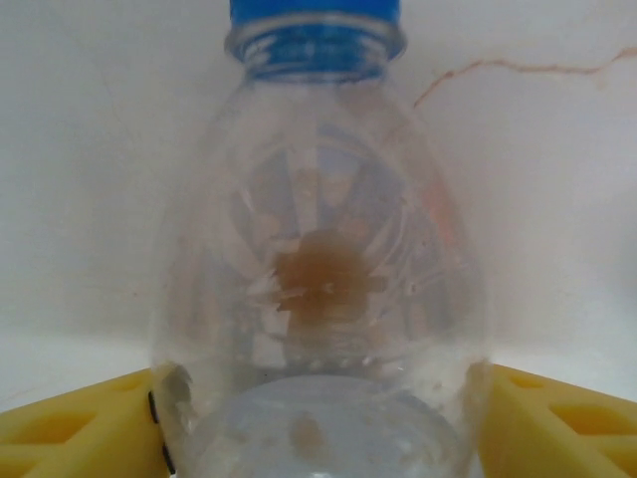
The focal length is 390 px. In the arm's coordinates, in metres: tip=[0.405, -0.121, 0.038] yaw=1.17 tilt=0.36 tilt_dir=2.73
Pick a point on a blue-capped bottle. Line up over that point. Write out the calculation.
Blue-capped bottle: at (318, 300)
Spot straight below the gripper: (325, 357)
Gap right in the image ≈ -0.002 m
Gap up in the image ≈ 0.018 m
Image right, in the arm's axes = (cos(yaw), sin(yaw)) = (cos(1.17), sin(1.17)) = (0.390, 0.921)
Image up, in the arm's axes = (-sin(yaw), cos(yaw)) = (-0.921, 0.390)
Move = gap right × image right + gap up × image up = -0.002 × (0.390, 0.921) + 0.018 × (-0.921, 0.390) = (-0.017, 0.005) m
Goal = tip + move = (0.405, -0.121) + (-0.017, 0.005) = (0.388, -0.116) m
Length of the move = √((-0.017)² + 0.005²) = 0.018 m
Lined up to begin with (within 0.02 m)? 0.018 < 0.02, so yes
